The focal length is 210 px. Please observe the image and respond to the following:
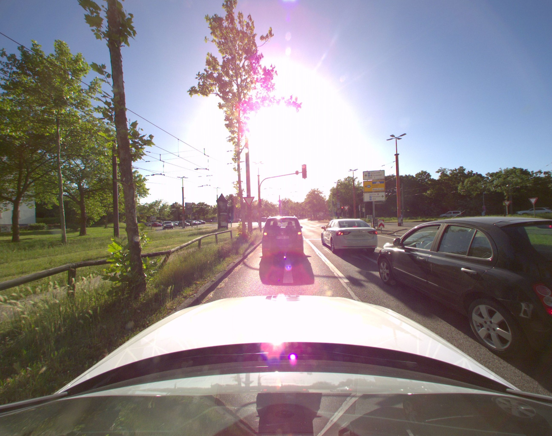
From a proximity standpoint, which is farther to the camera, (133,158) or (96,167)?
(96,167)

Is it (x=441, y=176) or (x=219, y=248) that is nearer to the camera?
(x=219, y=248)

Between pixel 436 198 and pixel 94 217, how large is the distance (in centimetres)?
8176

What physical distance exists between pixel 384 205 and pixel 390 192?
4307 mm

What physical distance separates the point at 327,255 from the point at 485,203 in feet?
236

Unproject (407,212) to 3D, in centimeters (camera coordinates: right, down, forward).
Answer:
(4064, -134, 6550)

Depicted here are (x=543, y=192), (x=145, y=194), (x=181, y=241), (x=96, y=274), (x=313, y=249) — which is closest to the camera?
(x=96, y=274)

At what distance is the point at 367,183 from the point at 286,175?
32.7 feet

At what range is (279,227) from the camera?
32.5ft

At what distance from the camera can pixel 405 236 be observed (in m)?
4.24

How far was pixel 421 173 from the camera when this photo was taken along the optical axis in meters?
66.4

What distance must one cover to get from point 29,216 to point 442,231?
203 ft

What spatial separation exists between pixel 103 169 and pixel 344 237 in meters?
25.3

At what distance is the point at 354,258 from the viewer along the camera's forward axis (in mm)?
7659

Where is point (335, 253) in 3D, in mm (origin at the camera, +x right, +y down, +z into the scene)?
(2386, 1534, 8835)

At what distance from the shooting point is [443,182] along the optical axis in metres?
61.5

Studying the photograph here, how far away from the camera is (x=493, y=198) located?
182 feet

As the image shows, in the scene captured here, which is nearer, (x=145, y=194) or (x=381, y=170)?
(x=381, y=170)

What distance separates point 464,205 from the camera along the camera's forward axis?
58088 millimetres

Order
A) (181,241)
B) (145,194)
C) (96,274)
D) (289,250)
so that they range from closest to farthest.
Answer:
(96,274) → (289,250) → (181,241) → (145,194)

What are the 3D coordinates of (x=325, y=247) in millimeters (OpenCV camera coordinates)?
(2326, 1555, 10447)

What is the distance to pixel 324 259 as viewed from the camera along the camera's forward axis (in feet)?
25.1

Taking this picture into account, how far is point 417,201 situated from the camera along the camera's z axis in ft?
195
